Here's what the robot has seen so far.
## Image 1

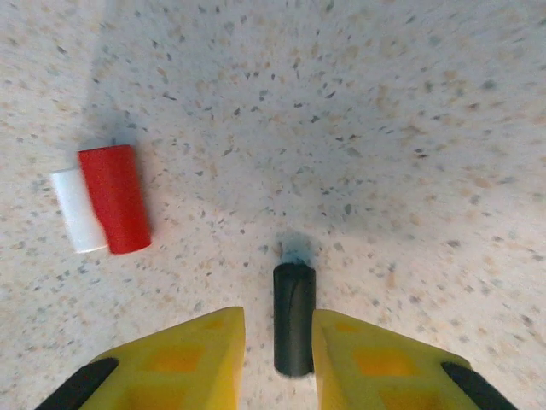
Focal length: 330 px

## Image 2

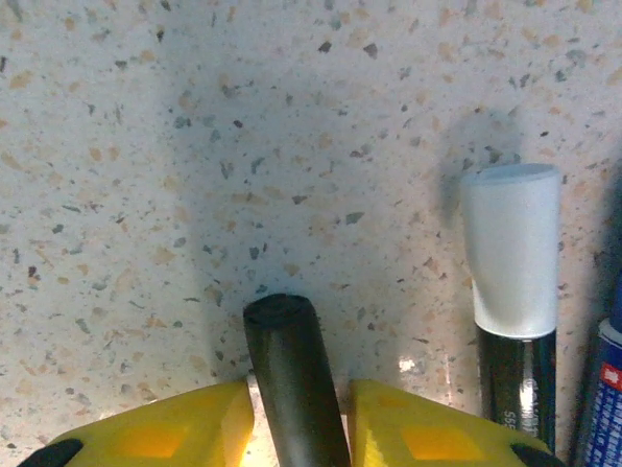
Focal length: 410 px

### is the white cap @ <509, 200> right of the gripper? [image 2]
Yes

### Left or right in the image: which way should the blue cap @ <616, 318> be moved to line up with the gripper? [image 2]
left

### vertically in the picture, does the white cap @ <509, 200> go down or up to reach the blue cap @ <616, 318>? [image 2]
down

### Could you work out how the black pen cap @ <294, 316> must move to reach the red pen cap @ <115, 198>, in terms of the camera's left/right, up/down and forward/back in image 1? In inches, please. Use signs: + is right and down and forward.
[-2.4, -1.6, +0.0]

